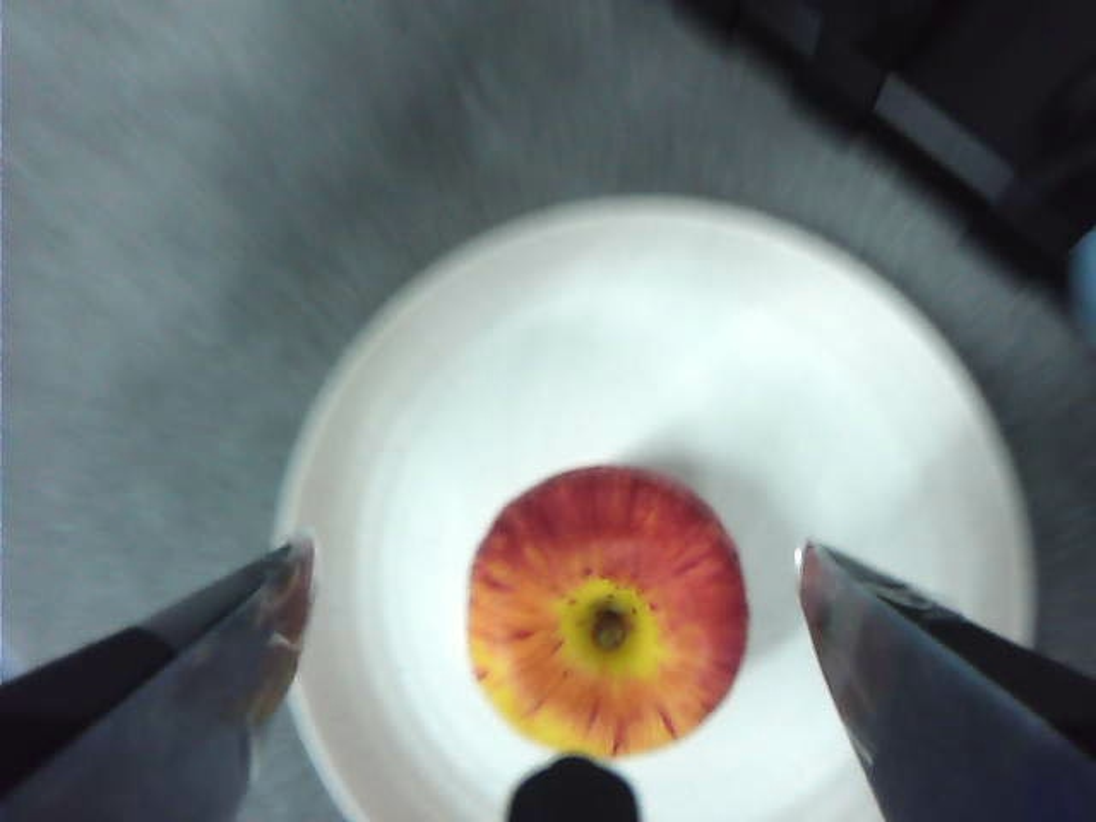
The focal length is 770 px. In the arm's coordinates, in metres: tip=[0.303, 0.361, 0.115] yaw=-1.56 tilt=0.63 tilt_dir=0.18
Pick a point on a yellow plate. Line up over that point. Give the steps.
Yellow plate: pixel (516, 343)
Where the gripper would land: (576, 565)
Error right in the image ≈ -0.024 m
Error up in the image ≈ 0.070 m
Image right, in the arm's axes = (cos(yaw), sin(yaw)) = (cos(-1.56), sin(-1.56)) = (0.011, -1.000)
Image up, in the arm's axes = (-sin(yaw), cos(yaw)) = (1.000, 0.011)
Move = error right * image right + error up * image up = -0.024 * (0.011, -1.000) + 0.070 * (1.000, 0.011) = (0.070, 0.025) m
Target = tip + move = (0.303, 0.361) + (0.070, 0.025) = (0.373, 0.386) m
Distance to move = sqrt(0.070^2 + 0.025^2) = 0.074 m
Lined up already (within 0.02 m)? 0.074 >= 0.02, so no
